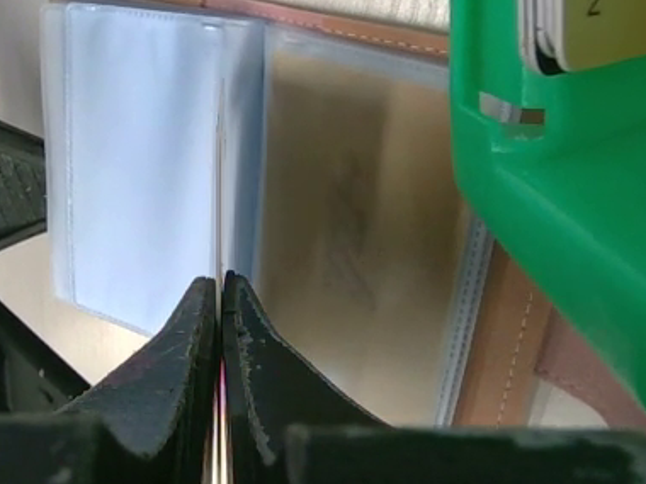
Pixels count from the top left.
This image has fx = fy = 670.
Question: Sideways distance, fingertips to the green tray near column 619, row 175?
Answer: Right 4.5 centimetres.

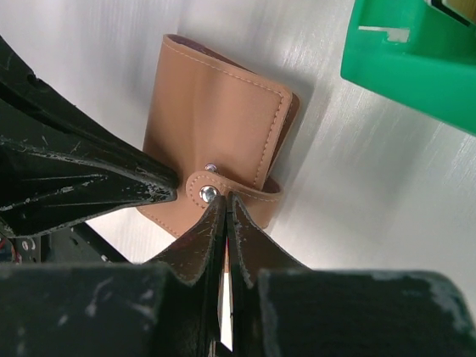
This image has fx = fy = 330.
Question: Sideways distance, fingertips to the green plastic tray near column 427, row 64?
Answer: Right 4.2 centimetres.

